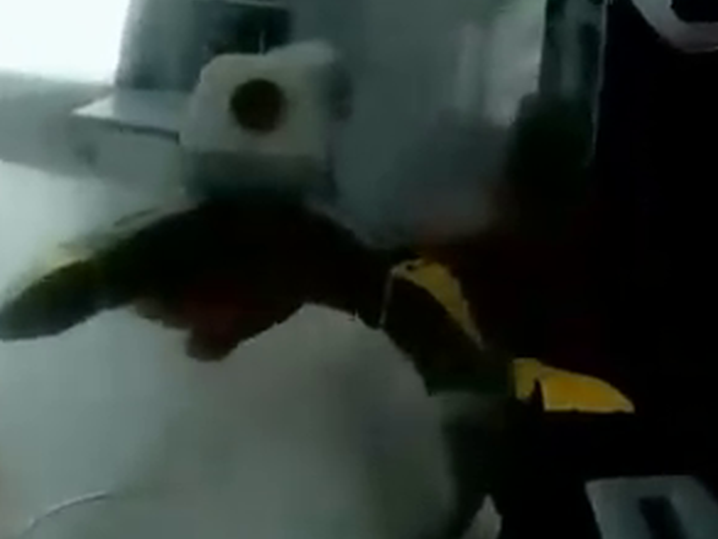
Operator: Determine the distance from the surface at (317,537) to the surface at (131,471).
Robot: Around 10.0 centimeters.
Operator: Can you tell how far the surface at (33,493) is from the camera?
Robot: Roughly 19.9 centimeters from the viewpoint.
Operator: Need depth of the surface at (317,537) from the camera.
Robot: It's roughly 23.0 centimeters from the lens.
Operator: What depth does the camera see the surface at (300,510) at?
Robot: The camera is 24.5 centimeters from the surface at (300,510).
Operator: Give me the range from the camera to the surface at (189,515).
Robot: Looks like 22.3 centimeters.
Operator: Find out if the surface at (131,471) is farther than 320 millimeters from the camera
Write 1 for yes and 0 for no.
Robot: 0
